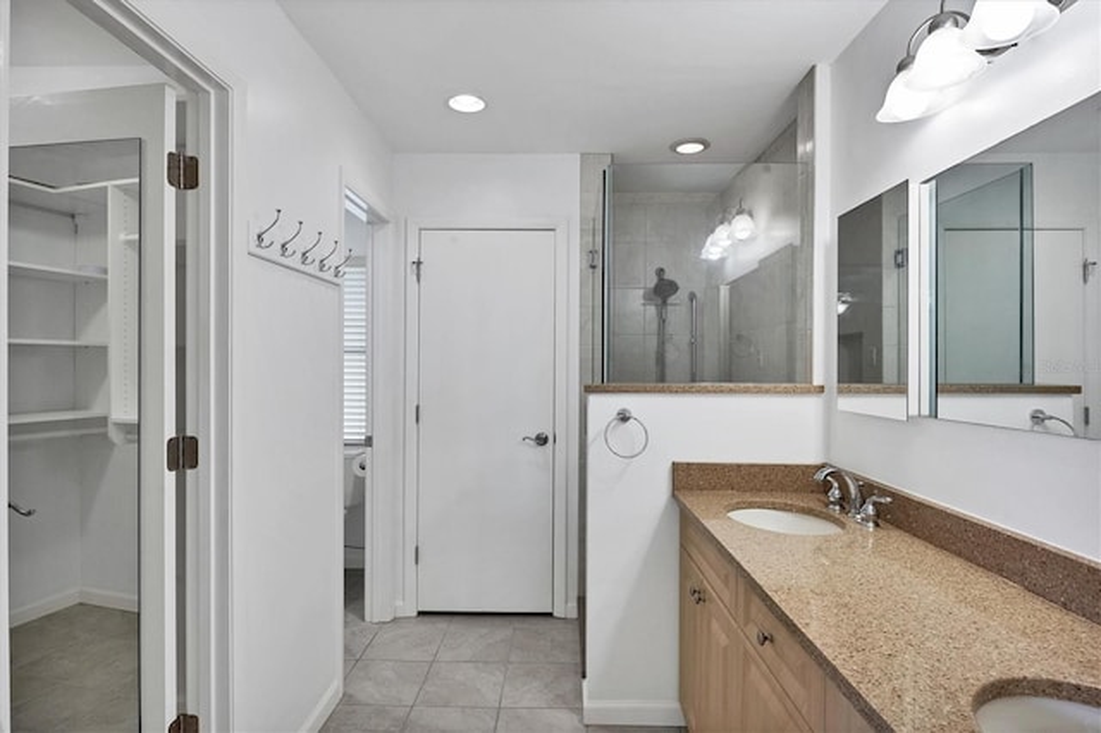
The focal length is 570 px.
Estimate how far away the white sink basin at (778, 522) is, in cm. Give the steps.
Edges: (728, 514), (841, 530)
True size ≈ 39.3 cm
Size in pixels = √((841 − 728)² + (530 − 514)²) = 114 px
Distance = focal length × true size / size in pixels = 570 × 39.3 / 114 = 196.5 cm
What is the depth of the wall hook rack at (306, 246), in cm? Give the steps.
Edges: (251, 225), (347, 265)
True size ≈ 35.6 cm
Size in pixels = √((347 − 251)² + (265 − 225)²) = 104 px
Distance = focal length × true size / size in pixels = 570 × 35.6 / 104 = 195.1 cm
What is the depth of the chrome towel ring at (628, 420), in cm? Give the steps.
Edges: (608, 421), (644, 452)
True size ≈ 18.3 cm
Size in pixels = √((644 − 608)² + (452 − 421)²) = 48 px
Distance = focal length × true size / size in pixels = 570 × 18.3 / 48 = 217.3 cm
